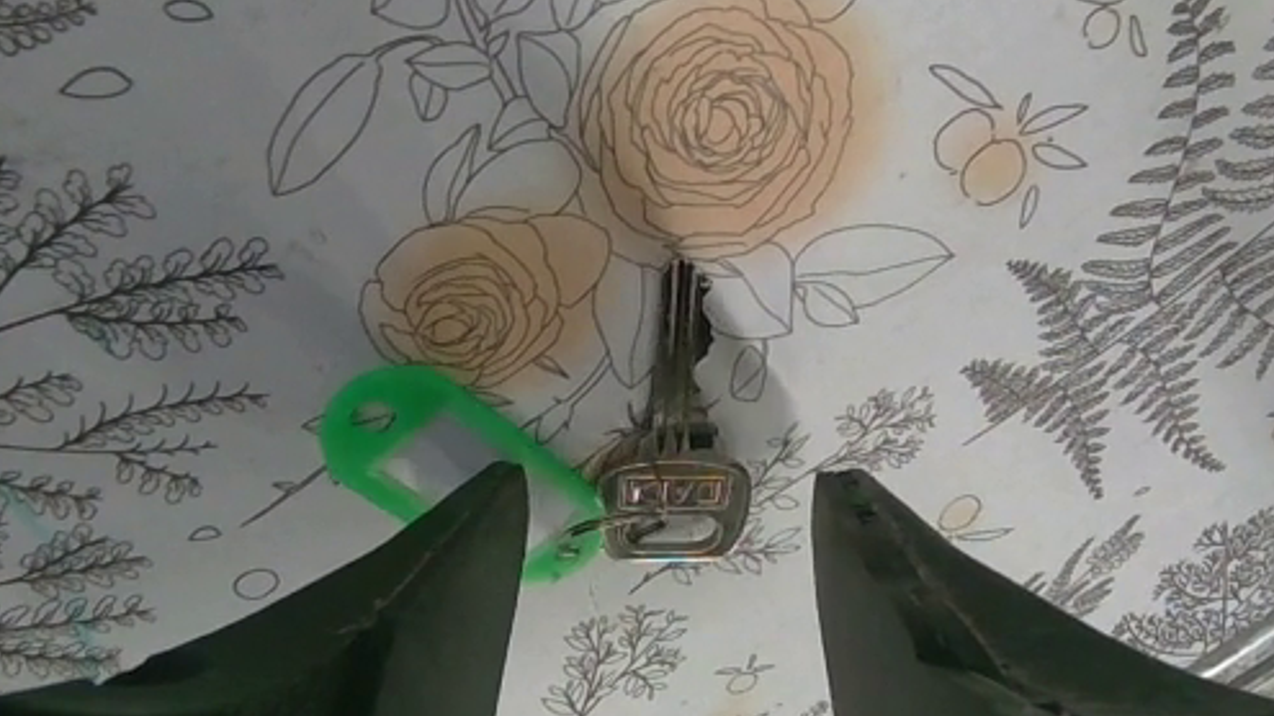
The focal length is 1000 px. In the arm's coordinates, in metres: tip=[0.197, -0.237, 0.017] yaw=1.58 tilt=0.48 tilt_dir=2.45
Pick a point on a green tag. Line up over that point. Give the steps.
Green tag: pixel (405, 433)
Going straight down, the gripper lands at: (657, 473)
Gap right in the image ≈ -0.036 m
Gap up in the image ≈ 0.010 m
Image right, in the arm's axes = (cos(yaw), sin(yaw)) = (cos(1.58), sin(1.58)) = (-0.009, 1.000)
Image up, in the arm's axes = (-sin(yaw), cos(yaw)) = (-1.000, -0.009)
Move = gap right * image right + gap up * image up = -0.036 * (-0.009, 1.000) + 0.010 * (-1.000, -0.009) = (-0.010, -0.036) m
New position = tip + move = (0.197, -0.237) + (-0.010, -0.036) = (0.187, -0.273) m
Distance to move = sqrt((-0.010)^2 + (-0.036)^2) = 0.037 m
Lined up before moving (within 0.02 m)? 0.037 >= 0.02, so no
